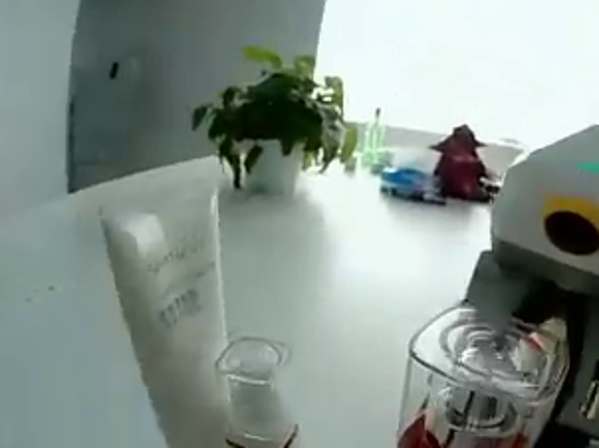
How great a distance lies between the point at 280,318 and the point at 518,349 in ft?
1.187

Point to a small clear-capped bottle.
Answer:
(260, 421)

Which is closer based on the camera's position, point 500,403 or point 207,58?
point 500,403

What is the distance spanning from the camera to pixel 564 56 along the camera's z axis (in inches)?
73.80

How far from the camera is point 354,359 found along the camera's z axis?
367mm

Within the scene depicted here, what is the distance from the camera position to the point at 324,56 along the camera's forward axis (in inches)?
97.43

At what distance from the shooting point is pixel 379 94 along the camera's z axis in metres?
2.395

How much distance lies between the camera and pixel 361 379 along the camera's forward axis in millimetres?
339

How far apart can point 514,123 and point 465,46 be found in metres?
0.534

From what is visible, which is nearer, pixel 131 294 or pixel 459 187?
pixel 131 294

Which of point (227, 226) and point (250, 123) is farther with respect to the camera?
point (250, 123)

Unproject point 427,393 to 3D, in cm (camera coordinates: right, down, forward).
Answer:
(3.2, 4.4, 9.9)

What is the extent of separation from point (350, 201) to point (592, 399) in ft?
2.854

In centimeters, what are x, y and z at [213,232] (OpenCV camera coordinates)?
(-3.8, 0.2, 18.1)

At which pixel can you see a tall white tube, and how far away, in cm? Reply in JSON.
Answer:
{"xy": [171, 334], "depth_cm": 15.8}

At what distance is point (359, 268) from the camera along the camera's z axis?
0.584 metres

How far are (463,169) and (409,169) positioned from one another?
14.5 cm

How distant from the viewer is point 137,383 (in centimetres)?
33.1

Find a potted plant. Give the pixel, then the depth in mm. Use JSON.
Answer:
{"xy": [282, 117], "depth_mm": 934}

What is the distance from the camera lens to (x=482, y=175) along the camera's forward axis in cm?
111.2
